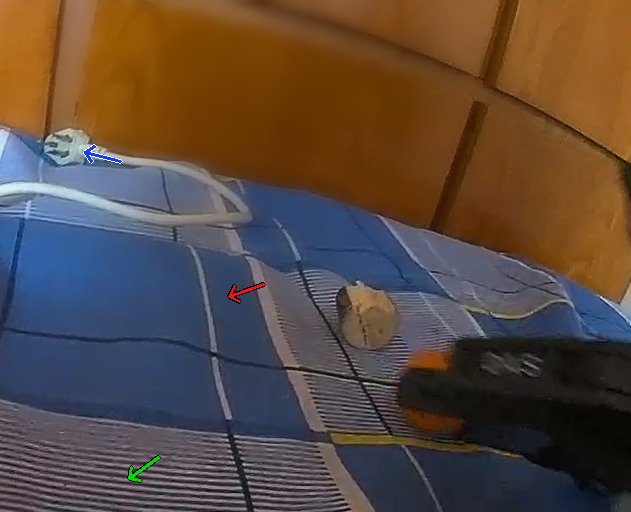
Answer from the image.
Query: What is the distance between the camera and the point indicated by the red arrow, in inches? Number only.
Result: 12.2
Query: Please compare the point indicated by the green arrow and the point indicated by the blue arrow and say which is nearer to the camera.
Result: point indicated by the green arrow
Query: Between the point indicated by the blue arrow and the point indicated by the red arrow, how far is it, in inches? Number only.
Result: 8.6
